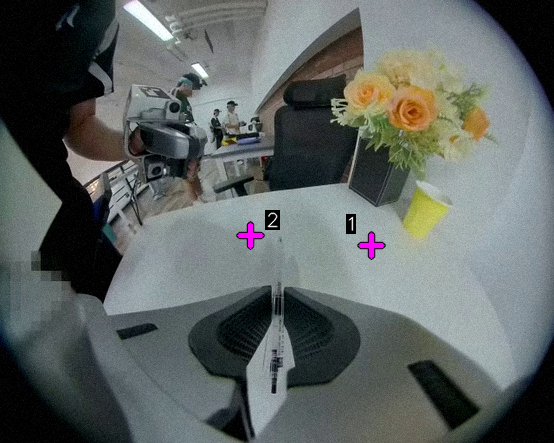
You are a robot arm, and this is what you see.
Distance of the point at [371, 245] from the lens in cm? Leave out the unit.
14.8
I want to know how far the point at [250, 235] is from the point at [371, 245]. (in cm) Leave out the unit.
16.1
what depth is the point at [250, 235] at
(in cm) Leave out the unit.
17.1
